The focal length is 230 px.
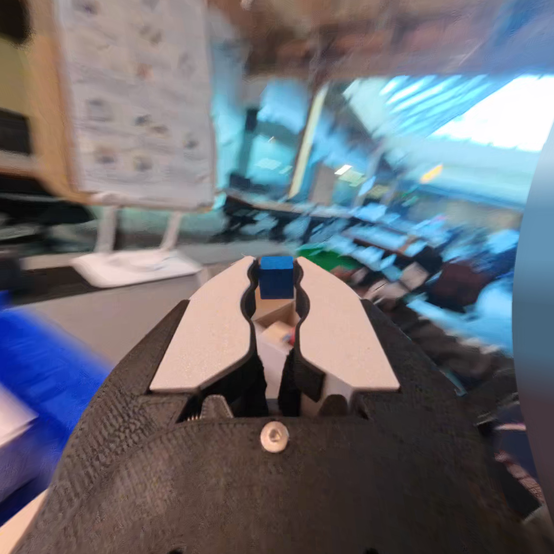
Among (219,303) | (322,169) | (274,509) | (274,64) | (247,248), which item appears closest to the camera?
(274,509)

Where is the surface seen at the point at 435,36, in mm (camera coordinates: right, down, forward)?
(2202, -3340, 3228)

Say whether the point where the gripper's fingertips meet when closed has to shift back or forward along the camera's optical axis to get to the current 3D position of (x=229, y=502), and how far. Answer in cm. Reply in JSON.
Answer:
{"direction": "back", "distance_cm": 10.3}

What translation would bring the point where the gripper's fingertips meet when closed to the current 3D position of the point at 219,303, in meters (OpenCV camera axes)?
(-0.022, 0.020, -0.051)

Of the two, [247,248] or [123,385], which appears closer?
[123,385]

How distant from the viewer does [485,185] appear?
4.045 metres

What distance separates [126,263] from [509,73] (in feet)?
15.664

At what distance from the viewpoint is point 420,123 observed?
14.221 feet

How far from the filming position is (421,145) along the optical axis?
441.7 cm

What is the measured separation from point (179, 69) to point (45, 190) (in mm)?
1476

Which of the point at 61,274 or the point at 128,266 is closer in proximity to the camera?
the point at 61,274

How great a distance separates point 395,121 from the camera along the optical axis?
14.846ft

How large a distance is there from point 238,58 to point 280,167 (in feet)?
7.493

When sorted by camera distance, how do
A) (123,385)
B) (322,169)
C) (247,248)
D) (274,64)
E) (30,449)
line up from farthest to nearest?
(274,64) > (322,169) > (247,248) > (30,449) > (123,385)

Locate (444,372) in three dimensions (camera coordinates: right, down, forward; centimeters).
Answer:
(32.7, 18.7, 45.3)

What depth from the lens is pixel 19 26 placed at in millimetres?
3611

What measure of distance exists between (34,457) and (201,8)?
815 millimetres

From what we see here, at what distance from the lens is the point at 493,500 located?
0.144 ft

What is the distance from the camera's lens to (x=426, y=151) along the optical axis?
4.404 m

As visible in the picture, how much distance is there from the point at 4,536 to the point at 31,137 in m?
2.575

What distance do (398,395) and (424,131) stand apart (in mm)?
5766

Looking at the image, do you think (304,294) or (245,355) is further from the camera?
(304,294)

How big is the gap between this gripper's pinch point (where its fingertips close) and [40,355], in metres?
0.209

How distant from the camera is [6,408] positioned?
6.76 inches

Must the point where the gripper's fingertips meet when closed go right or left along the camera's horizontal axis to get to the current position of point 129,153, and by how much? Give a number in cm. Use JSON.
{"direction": "left", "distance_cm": 28.0}

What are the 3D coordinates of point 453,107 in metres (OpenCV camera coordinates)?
(3.028, -2.909, 3.983)

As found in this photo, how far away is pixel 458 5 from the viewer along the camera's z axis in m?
2.818
